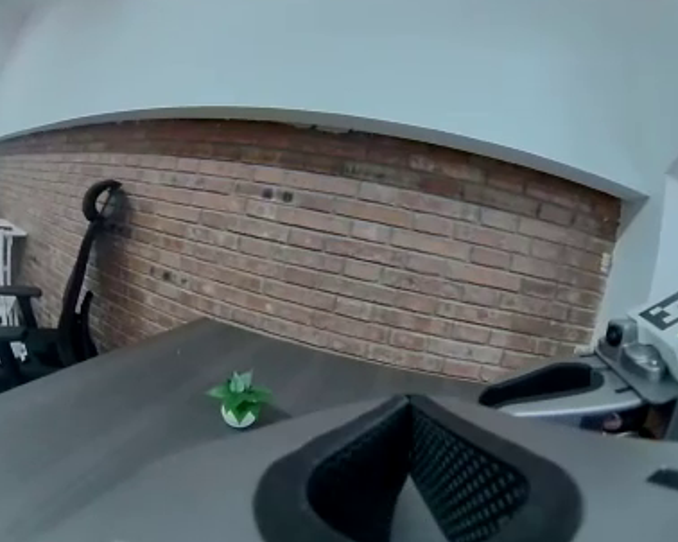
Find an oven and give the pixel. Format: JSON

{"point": null}

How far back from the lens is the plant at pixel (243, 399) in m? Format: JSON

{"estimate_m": 0.431}

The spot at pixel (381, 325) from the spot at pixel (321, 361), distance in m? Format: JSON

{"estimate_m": 0.202}

